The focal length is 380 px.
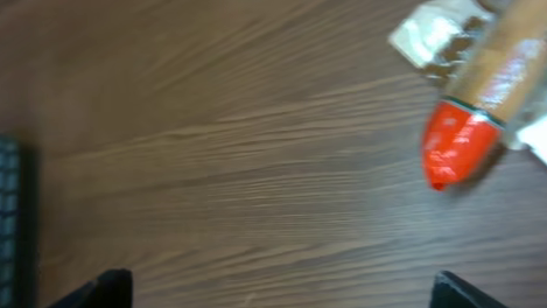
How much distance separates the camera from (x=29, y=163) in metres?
0.676

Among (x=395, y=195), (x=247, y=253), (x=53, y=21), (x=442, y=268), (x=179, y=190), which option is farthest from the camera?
(x=53, y=21)

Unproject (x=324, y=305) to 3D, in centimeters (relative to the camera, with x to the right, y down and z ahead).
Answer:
(5.4, 15.8, 39.4)

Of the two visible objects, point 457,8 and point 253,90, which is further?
point 253,90

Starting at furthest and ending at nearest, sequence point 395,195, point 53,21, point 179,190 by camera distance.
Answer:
point 53,21 → point 179,190 → point 395,195

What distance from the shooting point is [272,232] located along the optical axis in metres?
0.436

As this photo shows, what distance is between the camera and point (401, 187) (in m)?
0.372

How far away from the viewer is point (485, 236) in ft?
1.084

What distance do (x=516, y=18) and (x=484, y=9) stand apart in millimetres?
59

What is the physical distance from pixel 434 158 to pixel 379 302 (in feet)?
0.534

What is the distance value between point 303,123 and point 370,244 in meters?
0.152

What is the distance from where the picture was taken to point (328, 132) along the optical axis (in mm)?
419

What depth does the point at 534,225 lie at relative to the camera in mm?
314

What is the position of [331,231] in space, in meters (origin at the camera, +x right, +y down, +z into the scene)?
(0.062, 0.082, 0.401)

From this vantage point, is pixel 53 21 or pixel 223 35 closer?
pixel 223 35

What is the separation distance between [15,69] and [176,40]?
1.487ft

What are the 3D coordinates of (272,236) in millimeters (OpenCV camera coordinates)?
(-1, 94, 435)

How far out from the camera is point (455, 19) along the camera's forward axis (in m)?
0.346

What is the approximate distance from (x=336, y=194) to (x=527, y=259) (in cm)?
17.9

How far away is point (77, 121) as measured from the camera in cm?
65.2

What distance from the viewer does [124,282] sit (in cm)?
9.5

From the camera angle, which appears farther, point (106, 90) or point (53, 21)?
point (53, 21)

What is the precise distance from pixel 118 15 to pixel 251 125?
349 mm
